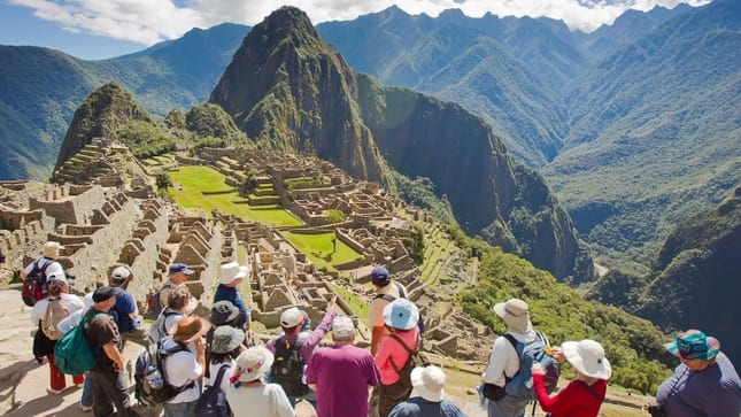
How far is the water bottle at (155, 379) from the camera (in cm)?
575.8
